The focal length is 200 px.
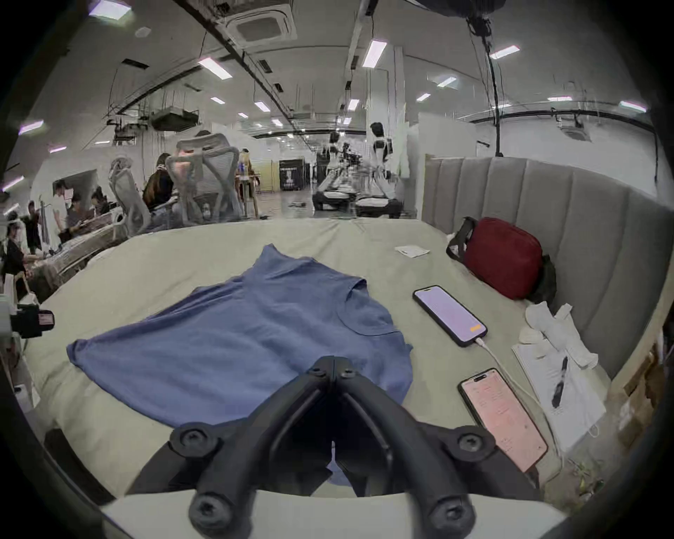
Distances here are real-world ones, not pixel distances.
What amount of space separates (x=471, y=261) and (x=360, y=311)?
377mm

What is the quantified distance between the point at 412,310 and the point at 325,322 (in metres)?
0.17

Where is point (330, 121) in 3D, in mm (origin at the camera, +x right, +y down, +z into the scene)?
(-221, -5197, 5773)

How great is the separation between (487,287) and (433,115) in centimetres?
306.2

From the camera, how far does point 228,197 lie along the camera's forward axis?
1.25 metres

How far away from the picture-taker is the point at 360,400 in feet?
0.22

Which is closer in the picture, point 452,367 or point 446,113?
point 452,367

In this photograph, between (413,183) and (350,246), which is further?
(413,183)

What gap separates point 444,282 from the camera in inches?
17.26

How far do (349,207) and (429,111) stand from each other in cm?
512.4

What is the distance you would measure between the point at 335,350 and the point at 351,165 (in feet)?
11.80

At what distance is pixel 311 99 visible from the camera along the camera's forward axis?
17.528 feet

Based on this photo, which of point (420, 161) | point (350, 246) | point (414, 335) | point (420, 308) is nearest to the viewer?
point (414, 335)

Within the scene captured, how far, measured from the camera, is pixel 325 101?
5.40 metres

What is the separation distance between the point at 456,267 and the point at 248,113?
26.568 feet

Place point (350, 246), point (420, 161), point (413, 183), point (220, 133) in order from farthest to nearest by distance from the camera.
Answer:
point (413, 183) → point (420, 161) → point (220, 133) → point (350, 246)

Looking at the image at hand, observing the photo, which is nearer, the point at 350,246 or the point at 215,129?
the point at 350,246

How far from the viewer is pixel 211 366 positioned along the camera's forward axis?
226 millimetres

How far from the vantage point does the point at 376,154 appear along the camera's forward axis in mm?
2491

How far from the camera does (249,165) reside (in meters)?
1.82

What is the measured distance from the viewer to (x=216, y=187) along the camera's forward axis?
46.40 inches

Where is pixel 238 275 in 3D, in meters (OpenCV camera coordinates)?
(-0.249, 0.014, 0.465)

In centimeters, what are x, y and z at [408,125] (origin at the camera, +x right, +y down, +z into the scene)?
(133.1, -271.8, 296.6)
